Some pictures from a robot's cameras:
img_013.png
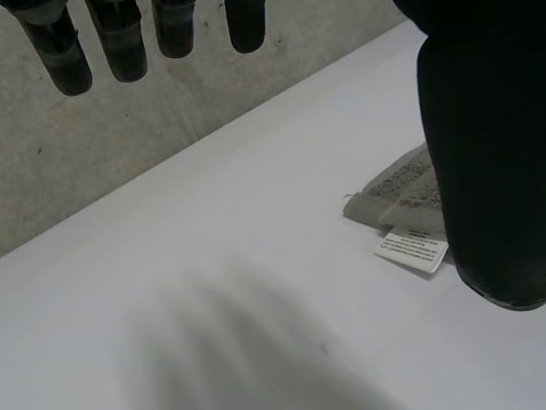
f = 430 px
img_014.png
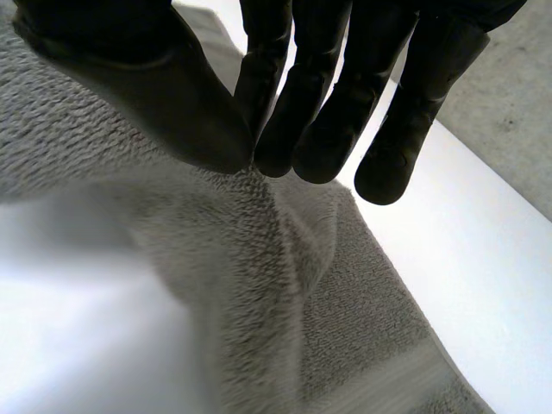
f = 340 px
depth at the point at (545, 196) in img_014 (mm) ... 588
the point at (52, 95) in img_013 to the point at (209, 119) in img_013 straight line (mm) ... 234
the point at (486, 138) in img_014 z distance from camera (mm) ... 623
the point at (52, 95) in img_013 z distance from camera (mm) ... 585
